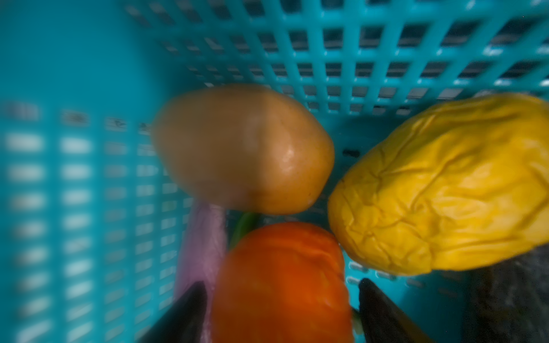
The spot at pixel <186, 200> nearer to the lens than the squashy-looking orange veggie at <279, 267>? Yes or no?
No

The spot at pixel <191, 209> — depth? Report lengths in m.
0.128 m

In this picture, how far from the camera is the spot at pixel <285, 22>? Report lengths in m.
0.060 m

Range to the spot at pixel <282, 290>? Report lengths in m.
0.065 m

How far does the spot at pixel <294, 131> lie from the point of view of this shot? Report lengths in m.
0.077 m

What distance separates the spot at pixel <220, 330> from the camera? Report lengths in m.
0.068 m

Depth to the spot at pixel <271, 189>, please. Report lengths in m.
0.079 m

